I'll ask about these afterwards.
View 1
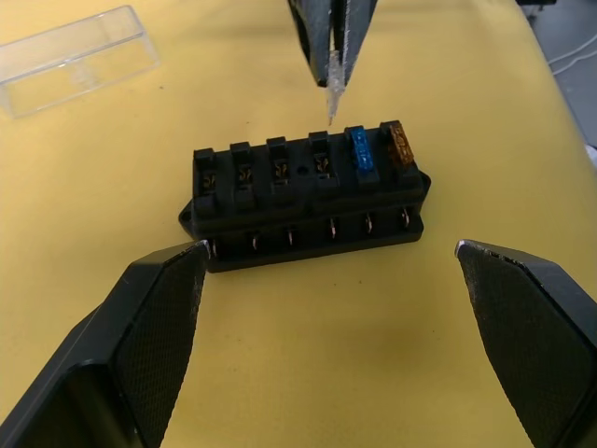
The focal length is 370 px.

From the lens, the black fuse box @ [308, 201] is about 136 mm away.
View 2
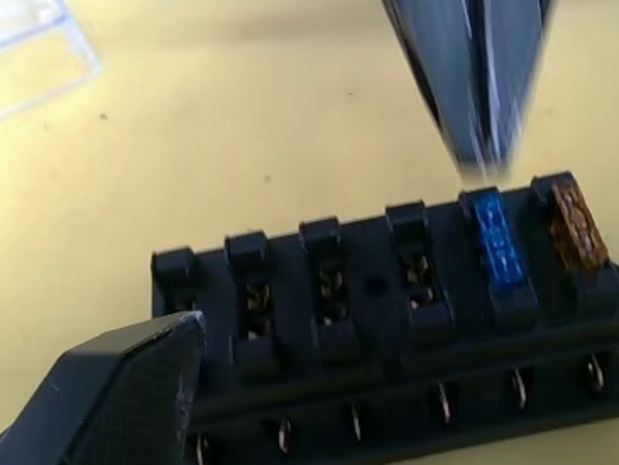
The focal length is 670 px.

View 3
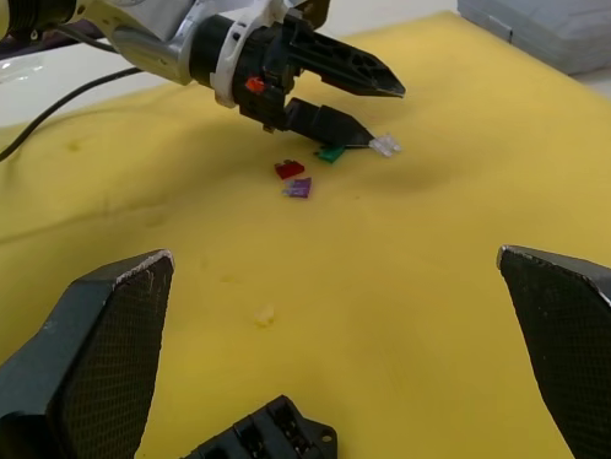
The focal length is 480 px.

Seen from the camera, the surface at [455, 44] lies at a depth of 500 mm.
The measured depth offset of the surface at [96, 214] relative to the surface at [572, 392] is 255 mm.
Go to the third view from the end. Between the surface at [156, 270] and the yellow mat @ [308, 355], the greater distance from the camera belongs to the yellow mat @ [308, 355].
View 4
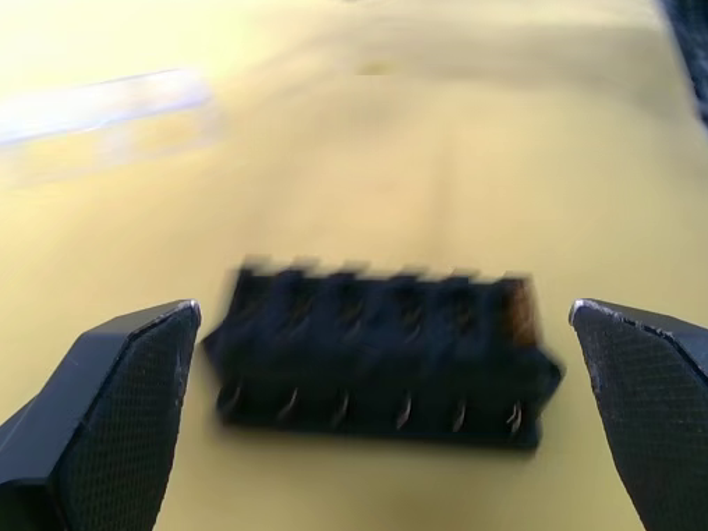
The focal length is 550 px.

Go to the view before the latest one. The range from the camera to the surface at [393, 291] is 268 mm.
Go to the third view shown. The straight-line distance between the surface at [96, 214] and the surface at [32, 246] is 45 mm.
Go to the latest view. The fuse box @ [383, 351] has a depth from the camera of 150 mm.
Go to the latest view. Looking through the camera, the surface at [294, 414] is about 152 mm away.
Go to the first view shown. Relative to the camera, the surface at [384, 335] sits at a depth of 136 mm.
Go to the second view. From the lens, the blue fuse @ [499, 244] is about 123 mm away.
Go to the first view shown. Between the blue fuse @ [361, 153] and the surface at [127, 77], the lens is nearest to the blue fuse @ [361, 153].
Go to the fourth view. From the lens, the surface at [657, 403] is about 78 mm away.
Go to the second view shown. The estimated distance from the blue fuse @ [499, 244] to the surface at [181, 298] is 62 mm.
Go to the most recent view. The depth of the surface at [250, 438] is 157 mm.
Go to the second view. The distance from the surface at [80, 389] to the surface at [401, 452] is 74 mm.
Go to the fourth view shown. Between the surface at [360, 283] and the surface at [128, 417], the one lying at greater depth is the surface at [360, 283].
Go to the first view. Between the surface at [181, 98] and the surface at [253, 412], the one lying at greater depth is the surface at [181, 98].
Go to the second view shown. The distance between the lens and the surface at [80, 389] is 70 mm.
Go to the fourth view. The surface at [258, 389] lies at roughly 150 mm from the camera.
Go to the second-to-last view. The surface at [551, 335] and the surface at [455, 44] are 477 mm apart.
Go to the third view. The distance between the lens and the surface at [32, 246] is 317 mm.
